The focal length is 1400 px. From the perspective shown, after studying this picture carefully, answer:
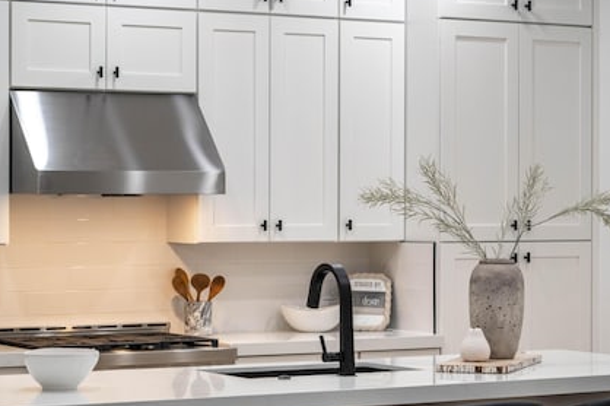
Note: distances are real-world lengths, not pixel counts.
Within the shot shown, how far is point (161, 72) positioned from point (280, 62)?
587 mm

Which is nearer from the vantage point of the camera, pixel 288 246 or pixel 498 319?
pixel 498 319

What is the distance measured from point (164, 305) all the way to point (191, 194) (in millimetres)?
674

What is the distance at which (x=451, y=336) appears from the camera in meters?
6.49

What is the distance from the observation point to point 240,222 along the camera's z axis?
20.8ft

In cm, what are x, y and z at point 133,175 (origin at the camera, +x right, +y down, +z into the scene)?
(-72, -11, 587)

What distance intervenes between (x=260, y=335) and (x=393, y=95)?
1.29 meters

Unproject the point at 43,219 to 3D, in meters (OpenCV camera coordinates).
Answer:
(-1.18, 0.08, 6.29)

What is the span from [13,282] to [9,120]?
0.79 meters

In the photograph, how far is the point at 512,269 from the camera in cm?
472

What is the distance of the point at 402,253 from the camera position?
6.74 m

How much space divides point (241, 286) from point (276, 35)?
122cm

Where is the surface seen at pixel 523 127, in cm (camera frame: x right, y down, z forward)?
(104, -36, 672)

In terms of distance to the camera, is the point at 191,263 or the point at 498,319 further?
the point at 191,263

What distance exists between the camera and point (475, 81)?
6607 mm

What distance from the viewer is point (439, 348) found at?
6.46m

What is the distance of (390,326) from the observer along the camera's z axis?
6824 mm

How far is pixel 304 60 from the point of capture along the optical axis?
6472mm

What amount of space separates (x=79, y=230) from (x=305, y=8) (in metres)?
1.45

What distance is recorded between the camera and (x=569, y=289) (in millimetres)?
6792
